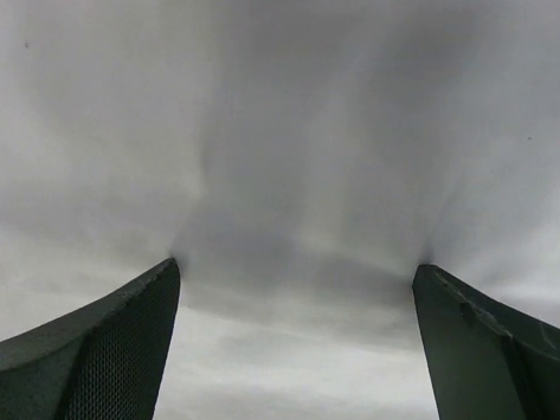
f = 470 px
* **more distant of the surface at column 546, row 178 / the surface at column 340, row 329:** the surface at column 340, row 329
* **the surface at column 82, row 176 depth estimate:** 14 centimetres
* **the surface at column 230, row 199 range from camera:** 14 centimetres
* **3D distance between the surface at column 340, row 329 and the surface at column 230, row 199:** 6 centimetres
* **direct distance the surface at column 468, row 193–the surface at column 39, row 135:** 13 centimetres
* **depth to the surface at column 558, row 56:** 11 centimetres
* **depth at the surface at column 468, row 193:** 13 centimetres
